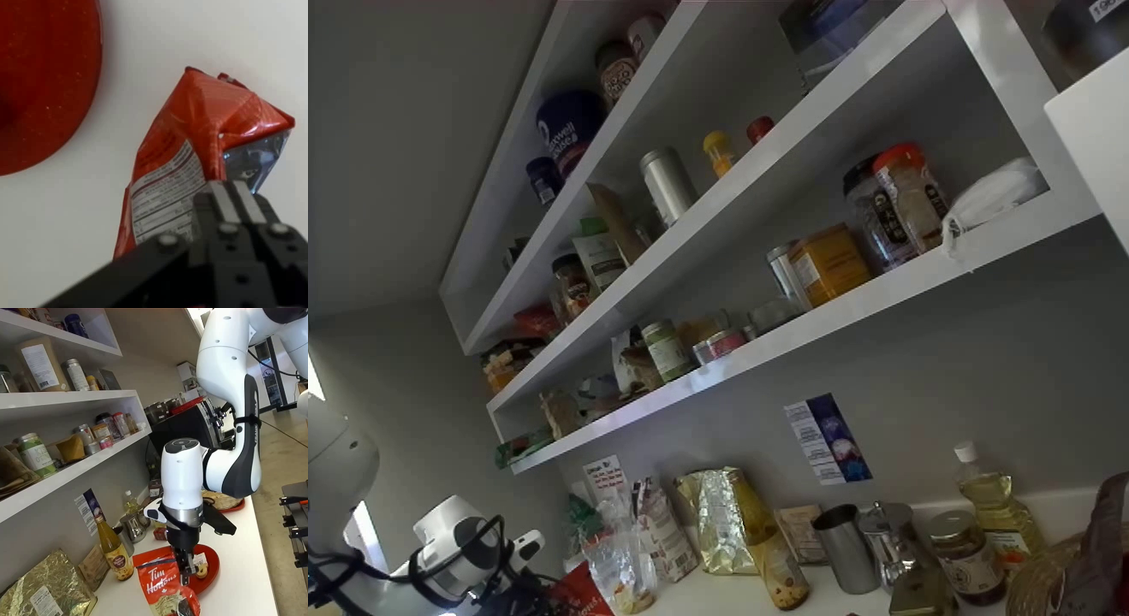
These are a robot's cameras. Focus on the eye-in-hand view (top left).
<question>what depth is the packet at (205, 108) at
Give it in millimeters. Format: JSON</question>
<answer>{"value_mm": 192}</answer>
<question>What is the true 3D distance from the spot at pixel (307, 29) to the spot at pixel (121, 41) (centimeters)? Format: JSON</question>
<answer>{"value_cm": 11.6}</answer>
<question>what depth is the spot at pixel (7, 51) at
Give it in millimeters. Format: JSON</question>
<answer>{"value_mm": 296}</answer>
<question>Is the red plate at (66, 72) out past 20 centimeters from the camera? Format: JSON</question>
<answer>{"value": true}</answer>
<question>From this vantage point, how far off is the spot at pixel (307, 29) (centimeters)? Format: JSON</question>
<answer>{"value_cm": 26.2}</answer>
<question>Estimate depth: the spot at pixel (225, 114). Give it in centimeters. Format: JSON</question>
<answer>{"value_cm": 18.9}</answer>
